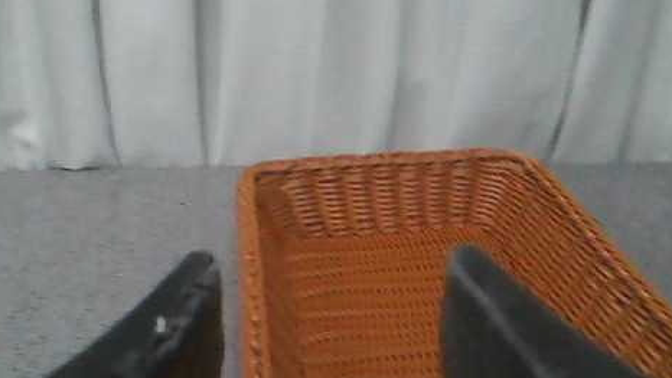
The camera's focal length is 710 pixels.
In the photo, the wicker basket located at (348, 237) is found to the right of the gripper.
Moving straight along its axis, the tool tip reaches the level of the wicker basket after 39.5 centimetres.
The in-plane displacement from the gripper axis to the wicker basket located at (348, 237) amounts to 1.9 centimetres right and 20.2 centimetres down.
